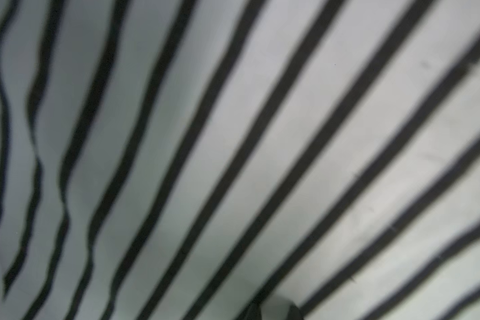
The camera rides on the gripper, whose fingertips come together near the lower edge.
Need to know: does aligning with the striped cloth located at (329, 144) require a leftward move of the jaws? Nope
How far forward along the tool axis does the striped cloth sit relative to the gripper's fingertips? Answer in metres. Around 0.011 m
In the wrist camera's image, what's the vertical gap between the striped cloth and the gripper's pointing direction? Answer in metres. Up: 0.065 m
